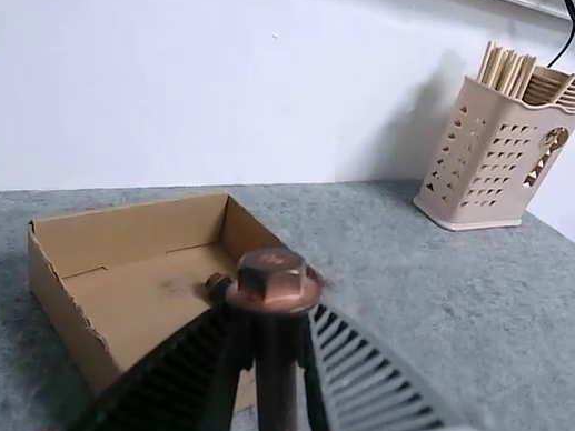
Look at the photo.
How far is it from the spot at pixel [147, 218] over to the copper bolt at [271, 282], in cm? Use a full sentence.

Going straight from the spot at pixel [147, 218] to the copper bolt at [271, 282] covers 27.6cm.

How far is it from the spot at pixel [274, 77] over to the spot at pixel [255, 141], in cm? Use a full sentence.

Going straight from the spot at pixel [274, 77] to the spot at pixel [255, 141] covers 6.8cm.

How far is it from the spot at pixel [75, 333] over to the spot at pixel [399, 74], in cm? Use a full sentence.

Going straight from the spot at pixel [75, 333] to the spot at pixel [399, 74] covers 42.9cm.

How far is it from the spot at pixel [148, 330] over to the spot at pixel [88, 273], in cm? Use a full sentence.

Going straight from the spot at pixel [148, 330] to the spot at pixel [88, 273] covers 6.7cm.

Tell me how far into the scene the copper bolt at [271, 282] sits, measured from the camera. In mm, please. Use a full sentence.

Looking through the camera, the copper bolt at [271, 282] is about 105mm away.

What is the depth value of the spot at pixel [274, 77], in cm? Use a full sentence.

The spot at pixel [274, 77] lies at roughly 48.2cm from the camera.

